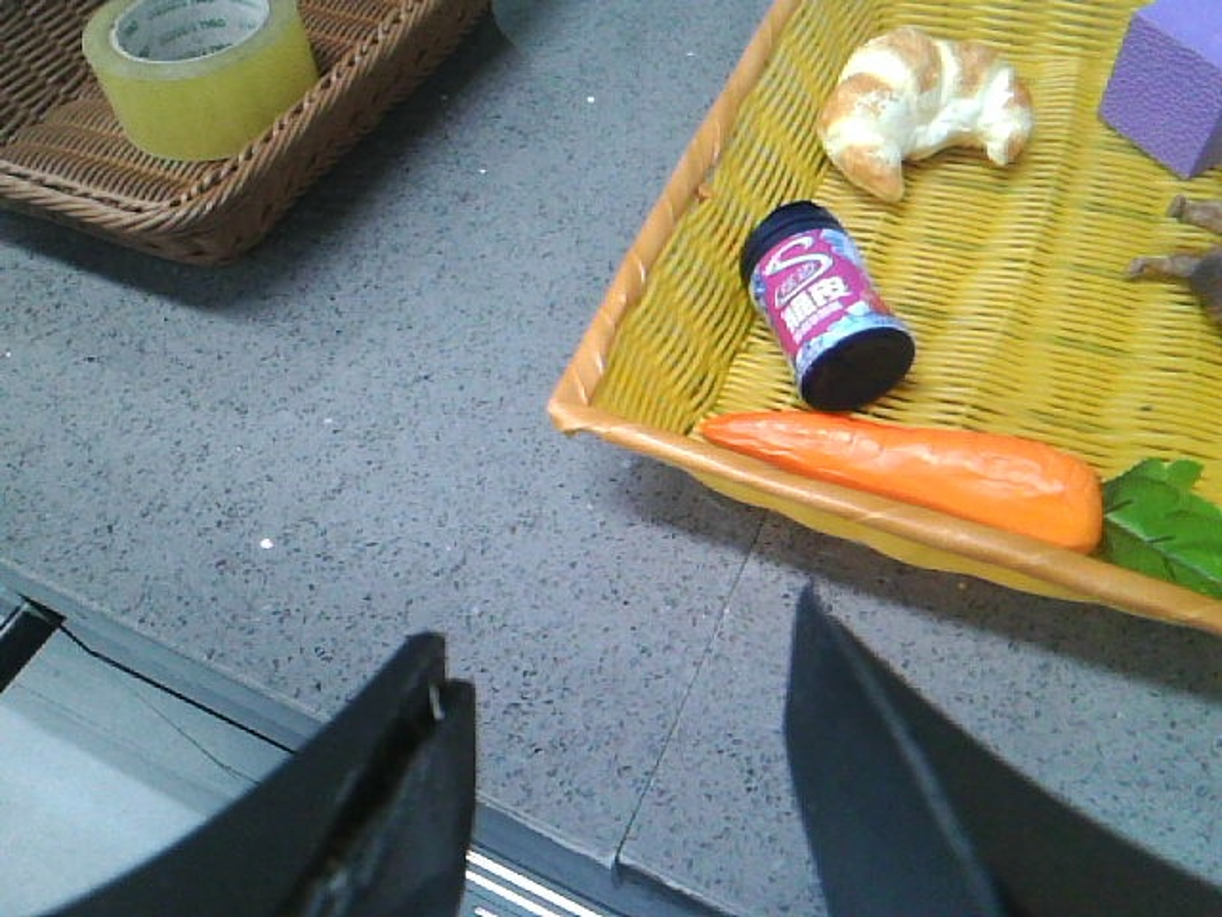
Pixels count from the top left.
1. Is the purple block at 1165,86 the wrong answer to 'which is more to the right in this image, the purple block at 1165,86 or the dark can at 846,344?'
no
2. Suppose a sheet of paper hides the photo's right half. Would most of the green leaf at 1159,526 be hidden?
yes
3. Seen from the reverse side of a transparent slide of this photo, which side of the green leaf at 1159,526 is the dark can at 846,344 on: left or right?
right
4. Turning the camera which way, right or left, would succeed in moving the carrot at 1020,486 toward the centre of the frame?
right
